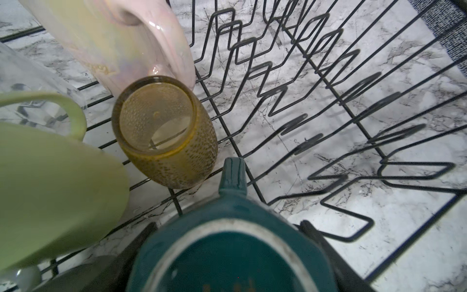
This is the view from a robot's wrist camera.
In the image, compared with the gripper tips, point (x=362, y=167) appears higher.
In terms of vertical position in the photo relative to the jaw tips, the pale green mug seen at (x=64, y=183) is further up.
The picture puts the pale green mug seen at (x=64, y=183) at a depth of 95 mm.
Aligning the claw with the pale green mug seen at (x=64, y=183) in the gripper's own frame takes 94 mm to the left and 24 mm up.
